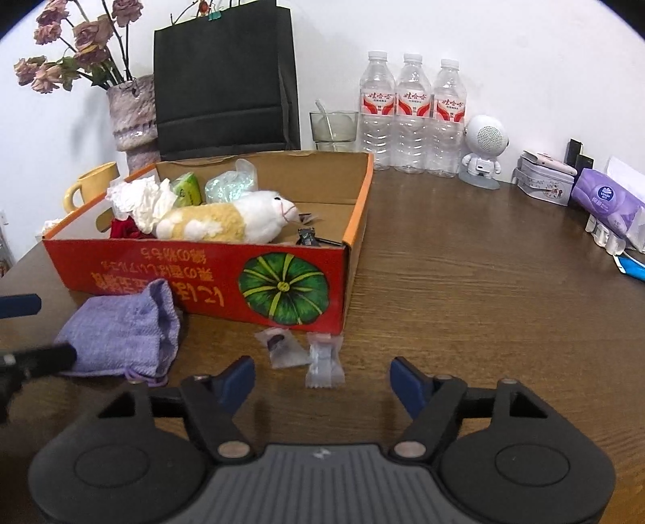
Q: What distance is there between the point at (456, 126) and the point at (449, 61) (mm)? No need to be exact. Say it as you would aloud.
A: one hundred twenty-four millimetres
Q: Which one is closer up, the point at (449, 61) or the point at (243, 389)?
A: the point at (243, 389)
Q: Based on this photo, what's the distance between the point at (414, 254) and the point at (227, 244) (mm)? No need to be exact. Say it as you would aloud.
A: one hundred eighty-seven millimetres
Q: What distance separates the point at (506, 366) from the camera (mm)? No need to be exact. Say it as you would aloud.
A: one hundred seventy-six millimetres
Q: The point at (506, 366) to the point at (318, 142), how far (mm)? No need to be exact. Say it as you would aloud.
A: four hundred sixty-nine millimetres
